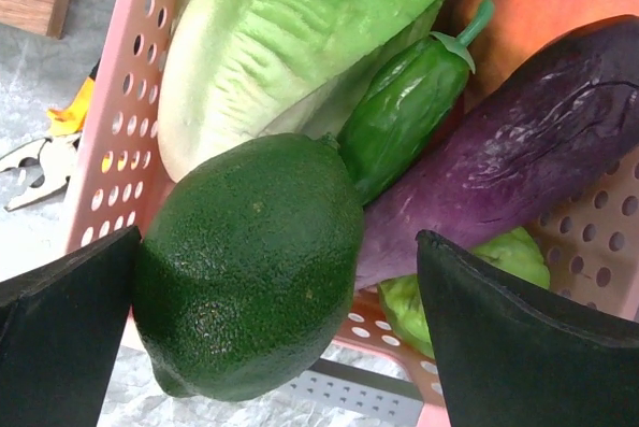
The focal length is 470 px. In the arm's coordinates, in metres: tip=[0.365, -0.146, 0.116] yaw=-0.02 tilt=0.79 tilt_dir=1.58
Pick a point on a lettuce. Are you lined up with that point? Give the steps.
Lettuce: pixel (291, 22)
Where the gripper would land if lowered vertically: (275, 239)
Error right in the image: about 0.005 m
Error up in the image: about 0.068 m
Image right, in the arm's axes = (cos(yaw), sin(yaw)) = (cos(-0.02), sin(-0.02)) = (1.000, -0.020)
Image up, in the arm's axes = (-sin(yaw), cos(yaw)) = (0.020, 1.000)
Move = error right * image right + error up * image up = 0.005 * (1.000, -0.020) + 0.068 * (0.020, 1.000) = (0.006, 0.068) m
Goal = tip + move = (0.365, -0.146) + (0.006, 0.068) = (0.371, -0.078) m
Length of the move = sqrt(0.006^2 + 0.068^2) = 0.068 m
Lined up (within 0.02 m)? 0.068 >= 0.02, so no
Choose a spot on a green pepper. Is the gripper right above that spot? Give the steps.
Green pepper: pixel (403, 108)
Where the gripper would land if lowered vertically: (275, 239)
Error right in the image: about 0.043 m
Error up in the image: about 0.043 m
Image right, in the arm's axes = (cos(yaw), sin(yaw)) = (cos(-0.02), sin(-0.02)) = (1.000, -0.020)
Image up, in the arm's axes = (-sin(yaw), cos(yaw)) = (0.020, 1.000)
Move = error right * image right + error up * image up = 0.043 * (1.000, -0.020) + 0.043 * (0.020, 1.000) = (0.044, 0.042) m
Goal = tip + move = (0.365, -0.146) + (0.044, 0.042) = (0.409, -0.104) m
Length of the move = sqrt(0.044^2 + 0.042^2) = 0.061 m
Lined up (within 0.02 m)? 0.061 >= 0.02, so no
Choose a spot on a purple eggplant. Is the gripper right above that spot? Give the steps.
Purple eggplant: pixel (528, 130)
Where the gripper would land if lowered vertically: (275, 239)
Error right in the image: about 0.080 m
Error up in the image: about 0.035 m
Image right, in the arm's axes = (cos(yaw), sin(yaw)) = (cos(-0.02), sin(-0.02)) = (1.000, -0.020)
Image up, in the arm's axes = (-sin(yaw), cos(yaw)) = (0.020, 1.000)
Move = error right * image right + error up * image up = 0.080 * (1.000, -0.020) + 0.035 * (0.020, 1.000) = (0.081, 0.033) m
Goal = tip + move = (0.365, -0.146) + (0.081, 0.033) = (0.446, -0.113) m
Length of the move = sqrt(0.081^2 + 0.033^2) = 0.087 m
Lined up (within 0.02 m)? 0.087 >= 0.02, so no
